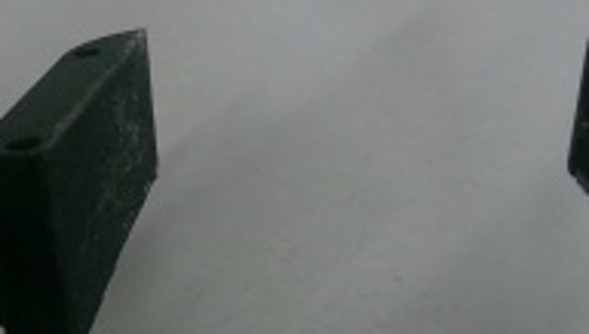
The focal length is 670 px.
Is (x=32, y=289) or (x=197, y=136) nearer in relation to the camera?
(x=32, y=289)

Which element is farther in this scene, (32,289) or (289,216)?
(289,216)

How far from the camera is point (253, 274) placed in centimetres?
12.3

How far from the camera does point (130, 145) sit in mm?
95

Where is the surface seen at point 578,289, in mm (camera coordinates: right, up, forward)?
(55, -24, 130)

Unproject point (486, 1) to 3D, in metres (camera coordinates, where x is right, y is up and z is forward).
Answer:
(0.043, 0.037, 0.144)

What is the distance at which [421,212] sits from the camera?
13.0 cm

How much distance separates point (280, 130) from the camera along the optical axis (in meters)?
0.131

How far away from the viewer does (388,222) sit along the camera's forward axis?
12.9 centimetres

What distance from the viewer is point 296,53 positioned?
135 millimetres

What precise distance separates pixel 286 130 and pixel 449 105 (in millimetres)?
34

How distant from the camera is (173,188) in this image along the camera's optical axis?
0.125 meters

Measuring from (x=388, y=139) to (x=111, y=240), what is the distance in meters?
0.063

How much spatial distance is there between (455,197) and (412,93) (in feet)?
0.075

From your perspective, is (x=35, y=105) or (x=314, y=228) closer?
(x=35, y=105)

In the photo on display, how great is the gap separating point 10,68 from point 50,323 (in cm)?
6.6

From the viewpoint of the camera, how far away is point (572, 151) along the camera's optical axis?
0.351 ft

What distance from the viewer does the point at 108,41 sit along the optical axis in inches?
3.79

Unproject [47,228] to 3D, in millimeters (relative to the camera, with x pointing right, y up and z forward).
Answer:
(-26, -6, 74)

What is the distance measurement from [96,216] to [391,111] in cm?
6.9

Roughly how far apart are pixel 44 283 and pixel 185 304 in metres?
0.046
